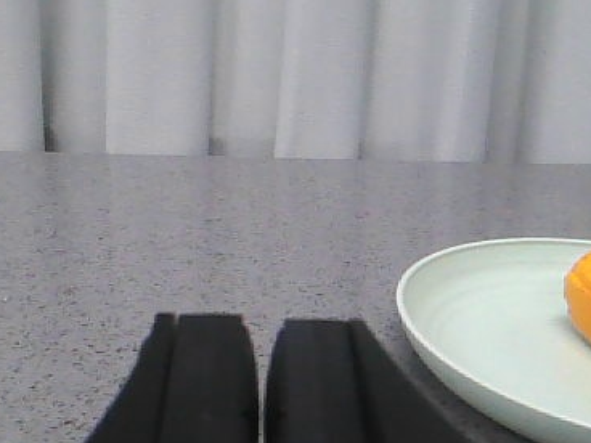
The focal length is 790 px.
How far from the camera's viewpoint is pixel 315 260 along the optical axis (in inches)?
18.87

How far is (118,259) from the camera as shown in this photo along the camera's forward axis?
471 millimetres

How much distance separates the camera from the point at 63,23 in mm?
693

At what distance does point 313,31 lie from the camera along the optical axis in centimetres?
68.2

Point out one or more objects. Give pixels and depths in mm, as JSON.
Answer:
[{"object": "plate", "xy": [480, 326], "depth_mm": 386}]

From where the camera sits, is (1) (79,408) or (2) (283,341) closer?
(2) (283,341)

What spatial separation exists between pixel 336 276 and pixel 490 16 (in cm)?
34.7

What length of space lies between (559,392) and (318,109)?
42.2 cm

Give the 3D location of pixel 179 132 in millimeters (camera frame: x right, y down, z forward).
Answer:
(-106, -81, 712)

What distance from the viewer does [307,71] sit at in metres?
0.695

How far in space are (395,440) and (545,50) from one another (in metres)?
0.677

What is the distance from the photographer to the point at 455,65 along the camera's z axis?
0.706m

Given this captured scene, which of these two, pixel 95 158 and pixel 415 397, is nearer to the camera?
pixel 415 397

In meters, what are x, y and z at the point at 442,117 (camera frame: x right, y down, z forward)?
(0.135, -0.095, 0.727)

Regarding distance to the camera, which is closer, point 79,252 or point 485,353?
point 485,353

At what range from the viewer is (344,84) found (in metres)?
0.704

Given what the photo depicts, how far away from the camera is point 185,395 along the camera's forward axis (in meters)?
0.094

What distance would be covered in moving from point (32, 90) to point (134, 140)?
10.1 centimetres
